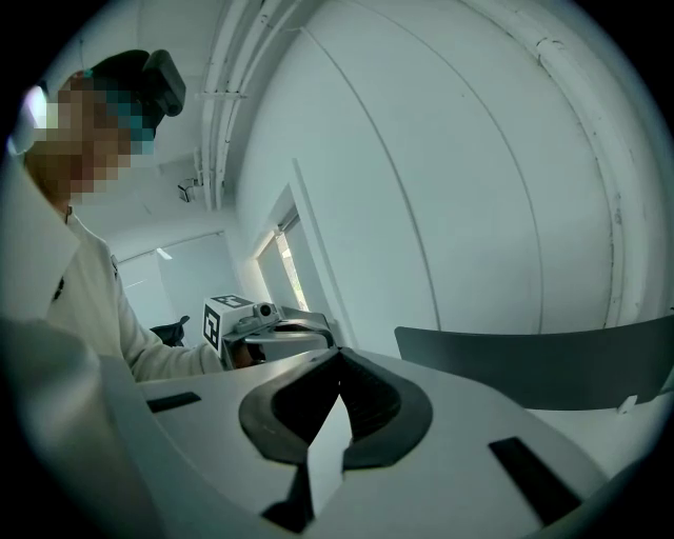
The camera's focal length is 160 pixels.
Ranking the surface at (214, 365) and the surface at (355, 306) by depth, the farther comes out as the surface at (355, 306).
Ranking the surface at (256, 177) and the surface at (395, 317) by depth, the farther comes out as the surface at (256, 177).
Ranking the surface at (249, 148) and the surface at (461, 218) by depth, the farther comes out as the surface at (249, 148).
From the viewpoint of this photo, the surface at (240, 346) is 7 inches away.
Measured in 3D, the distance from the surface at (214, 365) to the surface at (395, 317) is 23 inches.
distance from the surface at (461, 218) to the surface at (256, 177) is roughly 65 inches
